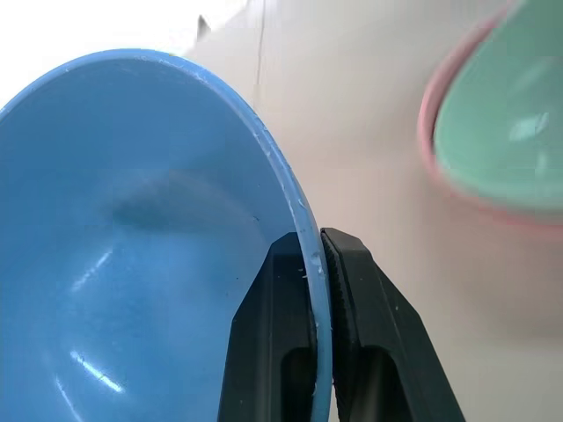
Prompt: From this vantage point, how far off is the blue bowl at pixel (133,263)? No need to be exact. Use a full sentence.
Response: From where the picture was taken, the blue bowl at pixel (133,263) is about 143 mm away.

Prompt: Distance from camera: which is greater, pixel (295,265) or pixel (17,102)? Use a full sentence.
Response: Between pixel (295,265) and pixel (17,102), the object deeper in the scene is pixel (17,102).

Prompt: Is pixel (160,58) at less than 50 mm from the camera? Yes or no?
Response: No.

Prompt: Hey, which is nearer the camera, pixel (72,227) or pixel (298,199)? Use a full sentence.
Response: Depth-wise, of pixel (72,227) and pixel (298,199), the nearer is pixel (298,199).

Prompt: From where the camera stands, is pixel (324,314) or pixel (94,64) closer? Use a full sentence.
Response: Comparing pixel (324,314) with pixel (94,64), the nearer to the camera is pixel (324,314).

